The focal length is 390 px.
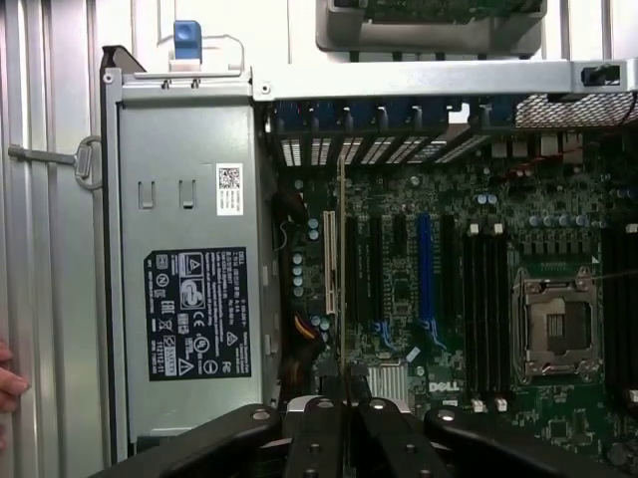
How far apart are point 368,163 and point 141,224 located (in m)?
0.20

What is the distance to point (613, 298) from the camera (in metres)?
0.35

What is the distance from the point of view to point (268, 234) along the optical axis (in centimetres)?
25.7

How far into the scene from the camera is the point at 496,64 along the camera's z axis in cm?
19.3

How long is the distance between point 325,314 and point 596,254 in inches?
9.81

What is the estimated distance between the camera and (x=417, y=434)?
0.09 m

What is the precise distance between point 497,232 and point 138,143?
0.28 m

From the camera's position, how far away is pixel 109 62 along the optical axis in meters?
0.19

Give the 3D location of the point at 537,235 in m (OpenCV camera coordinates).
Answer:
(0.196, -0.008, 0.347)

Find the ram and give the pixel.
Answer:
[342,269]

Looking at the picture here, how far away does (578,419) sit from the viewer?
1.141 ft

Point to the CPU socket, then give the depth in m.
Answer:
[553,324], 0.345 m

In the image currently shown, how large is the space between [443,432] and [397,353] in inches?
10.26

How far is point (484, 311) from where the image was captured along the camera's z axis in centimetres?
34.4

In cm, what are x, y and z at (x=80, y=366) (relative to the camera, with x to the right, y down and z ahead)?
(-21.6, 11.2, 35.4)

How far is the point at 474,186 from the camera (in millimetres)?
347

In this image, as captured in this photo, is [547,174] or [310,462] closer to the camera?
[310,462]

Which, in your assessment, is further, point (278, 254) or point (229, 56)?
point (229, 56)
